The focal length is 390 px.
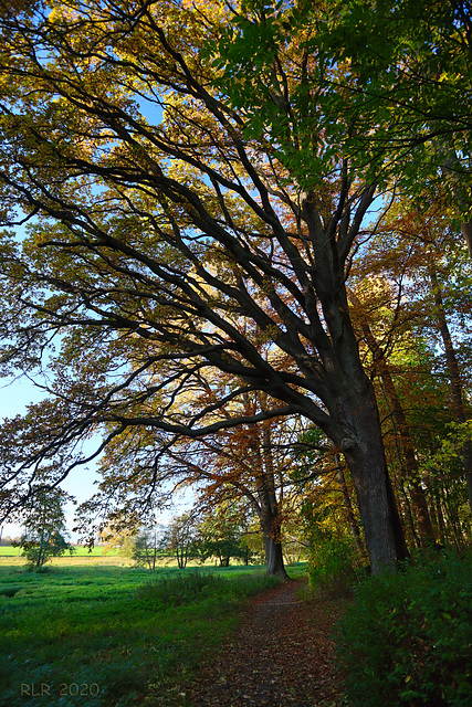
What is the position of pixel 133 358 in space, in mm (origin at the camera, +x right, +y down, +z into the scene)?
(-2351, 114, 8820)

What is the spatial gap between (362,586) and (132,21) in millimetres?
9526

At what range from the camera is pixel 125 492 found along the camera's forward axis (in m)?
8.20

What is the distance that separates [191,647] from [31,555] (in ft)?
111

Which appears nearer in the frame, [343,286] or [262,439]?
[343,286]

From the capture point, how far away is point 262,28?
319 centimetres

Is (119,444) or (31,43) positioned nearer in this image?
(31,43)

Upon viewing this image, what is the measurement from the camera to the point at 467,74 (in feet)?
12.3

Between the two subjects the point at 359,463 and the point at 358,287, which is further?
the point at 358,287

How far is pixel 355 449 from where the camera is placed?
7.07m

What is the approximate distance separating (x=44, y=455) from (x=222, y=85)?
20.4ft

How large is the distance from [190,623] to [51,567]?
33.6m

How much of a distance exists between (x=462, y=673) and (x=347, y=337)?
5961 mm

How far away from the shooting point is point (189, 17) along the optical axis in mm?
7293

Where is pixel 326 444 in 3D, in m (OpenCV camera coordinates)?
(2.95, 2.97, 12.55)

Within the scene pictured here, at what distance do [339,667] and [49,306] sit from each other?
796 cm

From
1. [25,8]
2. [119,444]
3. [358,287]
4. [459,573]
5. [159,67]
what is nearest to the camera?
[459,573]

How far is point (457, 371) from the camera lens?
1064 centimetres

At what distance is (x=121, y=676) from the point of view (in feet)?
14.9

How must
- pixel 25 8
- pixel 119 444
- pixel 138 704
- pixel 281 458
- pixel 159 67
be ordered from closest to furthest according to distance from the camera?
pixel 138 704 < pixel 25 8 < pixel 159 67 < pixel 119 444 < pixel 281 458

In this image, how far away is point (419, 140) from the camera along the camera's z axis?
3.35 m

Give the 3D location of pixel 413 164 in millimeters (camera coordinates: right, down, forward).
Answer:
(1941, -2068, 4207)

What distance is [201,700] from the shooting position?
4.53 meters
